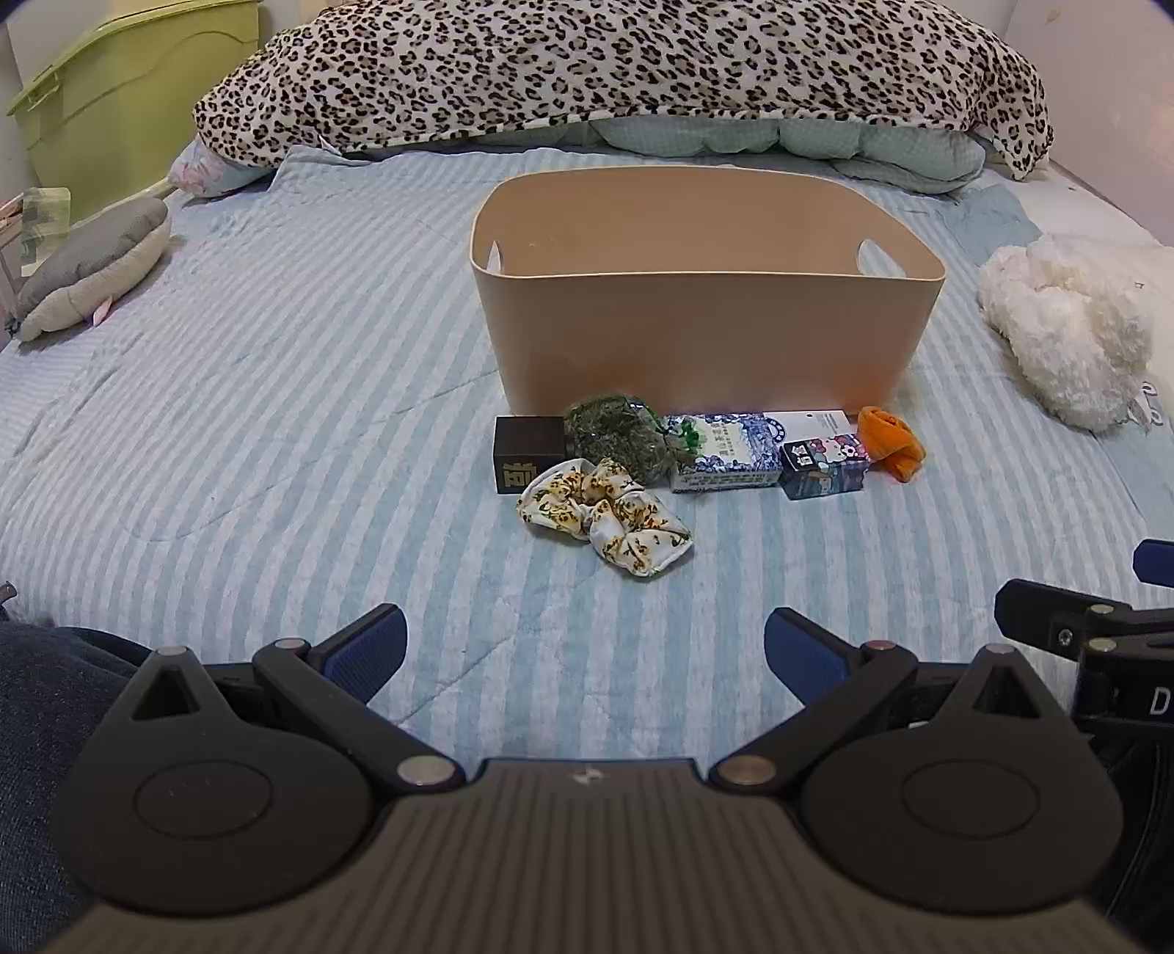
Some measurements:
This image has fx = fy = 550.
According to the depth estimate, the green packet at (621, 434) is 11.5 in from the camera.
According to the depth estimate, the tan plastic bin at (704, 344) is 11.0 in from the camera.
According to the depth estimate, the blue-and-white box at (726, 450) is 11.8 in from the camera.
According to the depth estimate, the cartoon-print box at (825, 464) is 11.2 in from the camera.
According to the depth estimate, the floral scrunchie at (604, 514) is 10.7 in from the camera.
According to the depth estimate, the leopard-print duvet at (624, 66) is 24.7 in from the camera.
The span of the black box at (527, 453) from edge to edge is 1.6 in.
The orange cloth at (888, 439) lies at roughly 11.6 in from the camera.
